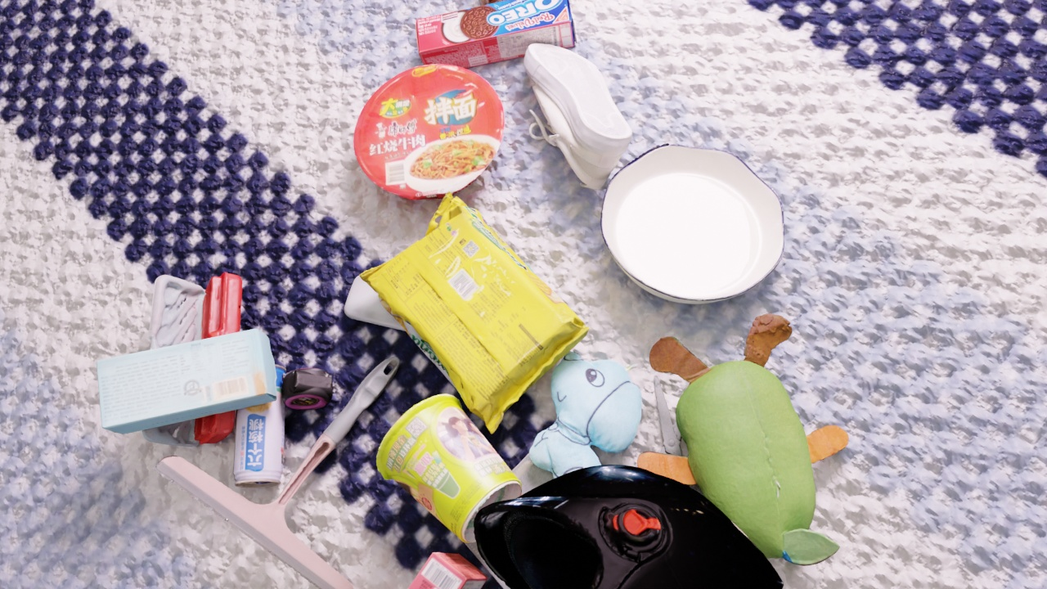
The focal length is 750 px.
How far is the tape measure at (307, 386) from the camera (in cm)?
86.3
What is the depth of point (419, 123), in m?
0.92
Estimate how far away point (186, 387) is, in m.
0.79
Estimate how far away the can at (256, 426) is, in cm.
85.7
